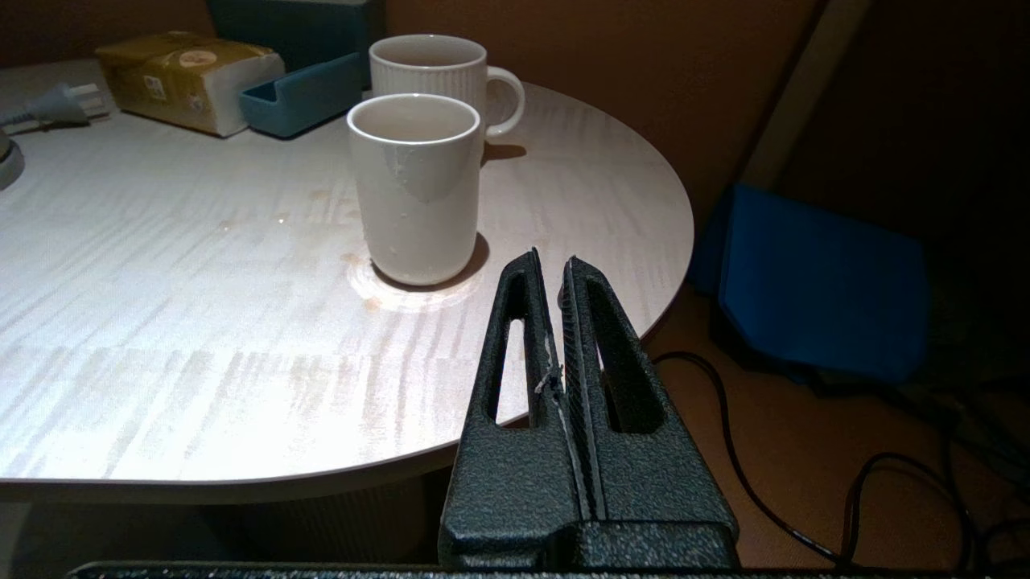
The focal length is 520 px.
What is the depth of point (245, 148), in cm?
47.6
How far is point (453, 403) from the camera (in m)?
0.26
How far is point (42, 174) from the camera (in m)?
0.42
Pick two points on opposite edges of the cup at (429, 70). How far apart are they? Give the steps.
Actual span ≈ 13.4 cm
Endpoints: (370, 48), (524, 105)
Apparent span = √((524 - 370)² + (105 - 48)²) = 164 px
